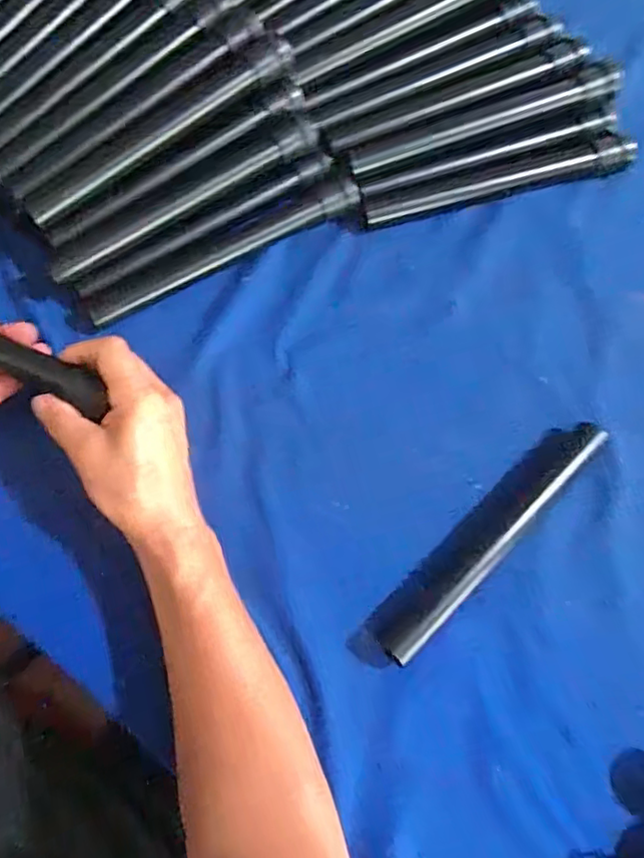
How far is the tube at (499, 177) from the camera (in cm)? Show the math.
Edges: (362, 213), (637, 144)
True size ≈ 24.7 cm
Size in the image = √((637 − 362)² + (213 − 144)²) = 284 px
Focal length ≈ 570 px
Distance from the camera = focal length × true size / size in the image = 570 × 24.7 / 284 = 49.6 cm
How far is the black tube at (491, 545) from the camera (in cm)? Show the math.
Edges: (591, 423), (382, 650)
True size ≈ 21.4 cm
Size in the image = √((591 − 382)² + (650 − 423)²) = 309 px
Distance from the camera = focal length × true size / size in the image = 570 × 21.4 / 309 = 39.5 cm
